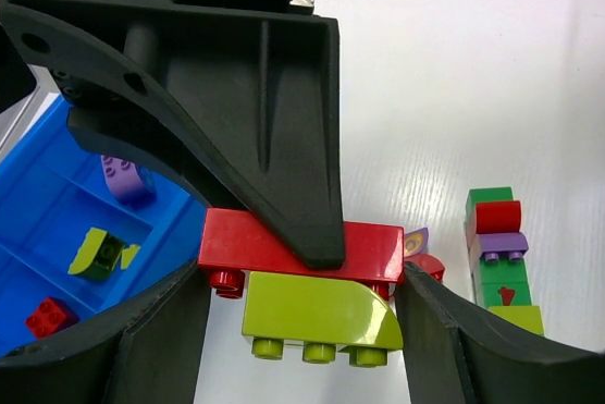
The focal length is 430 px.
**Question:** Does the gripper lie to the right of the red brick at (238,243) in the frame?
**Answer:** Yes.

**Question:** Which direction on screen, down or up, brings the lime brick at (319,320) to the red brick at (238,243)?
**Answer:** Up.

